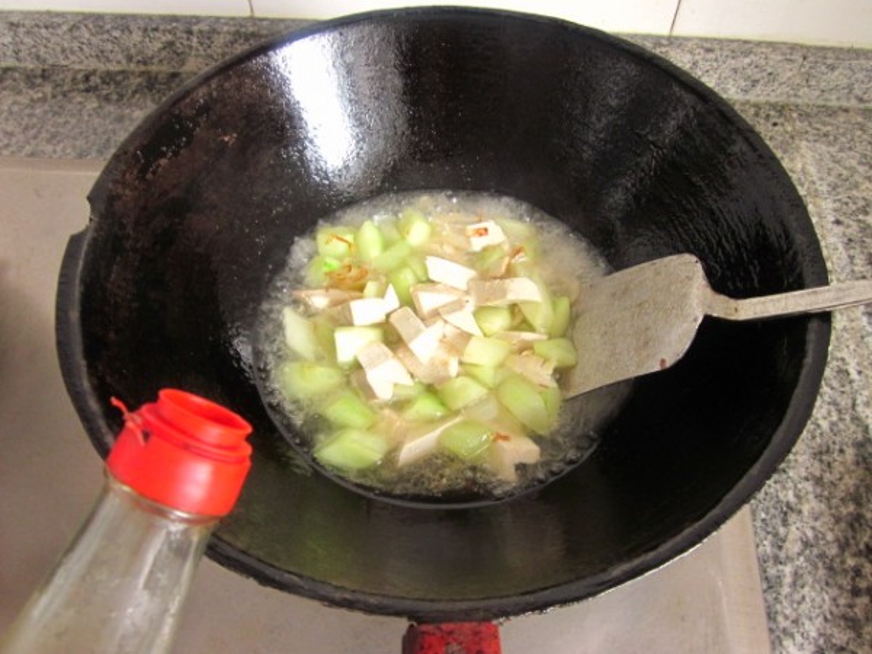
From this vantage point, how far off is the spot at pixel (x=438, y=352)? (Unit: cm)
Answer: about 49.3 cm
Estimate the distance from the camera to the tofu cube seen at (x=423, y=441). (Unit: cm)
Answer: about 47.2 cm
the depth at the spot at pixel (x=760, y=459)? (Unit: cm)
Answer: about 37.8 cm
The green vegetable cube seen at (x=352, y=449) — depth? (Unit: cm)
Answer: about 46.7 cm
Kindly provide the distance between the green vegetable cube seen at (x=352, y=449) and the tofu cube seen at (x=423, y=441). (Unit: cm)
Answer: about 3.0 cm
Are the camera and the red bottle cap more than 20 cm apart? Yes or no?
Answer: yes
